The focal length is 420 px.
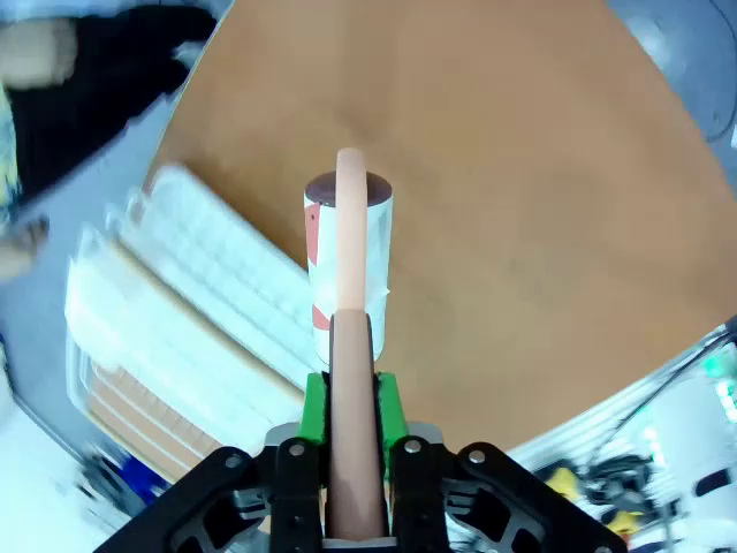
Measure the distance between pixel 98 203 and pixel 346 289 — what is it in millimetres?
1934

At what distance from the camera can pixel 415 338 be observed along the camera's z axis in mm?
489

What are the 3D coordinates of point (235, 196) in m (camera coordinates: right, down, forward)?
(-0.146, -0.096, 0.434)

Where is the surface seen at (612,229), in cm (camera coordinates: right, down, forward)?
(23.3, -5.2, 35.2)

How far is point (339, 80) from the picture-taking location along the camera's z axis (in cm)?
33.9

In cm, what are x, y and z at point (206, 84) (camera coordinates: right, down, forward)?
(-16.4, -20.1, 36.6)

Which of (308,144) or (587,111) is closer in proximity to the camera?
(587,111)

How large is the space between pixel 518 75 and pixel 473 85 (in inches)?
1.55

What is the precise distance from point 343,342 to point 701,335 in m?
0.47

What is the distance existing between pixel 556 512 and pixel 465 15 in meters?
0.34

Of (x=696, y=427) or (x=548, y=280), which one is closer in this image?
(x=548, y=280)

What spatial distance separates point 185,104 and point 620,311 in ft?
1.69

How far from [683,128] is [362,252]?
1.079 ft

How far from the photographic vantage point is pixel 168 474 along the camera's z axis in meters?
0.63

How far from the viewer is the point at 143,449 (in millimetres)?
602

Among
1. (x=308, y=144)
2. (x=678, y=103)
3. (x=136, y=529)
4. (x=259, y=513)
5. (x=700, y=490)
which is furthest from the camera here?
(x=700, y=490)

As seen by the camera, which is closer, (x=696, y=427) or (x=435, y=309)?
(x=435, y=309)

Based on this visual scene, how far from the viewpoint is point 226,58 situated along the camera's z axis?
13.63 inches

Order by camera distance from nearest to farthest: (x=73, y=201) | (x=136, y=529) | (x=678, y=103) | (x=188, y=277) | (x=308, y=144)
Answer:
(x=136, y=529) → (x=678, y=103) → (x=308, y=144) → (x=188, y=277) → (x=73, y=201)

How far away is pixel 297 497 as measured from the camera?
0.289ft

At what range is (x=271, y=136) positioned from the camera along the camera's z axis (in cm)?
38.6

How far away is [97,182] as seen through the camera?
1.56m

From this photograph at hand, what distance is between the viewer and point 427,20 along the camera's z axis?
0.957 ft
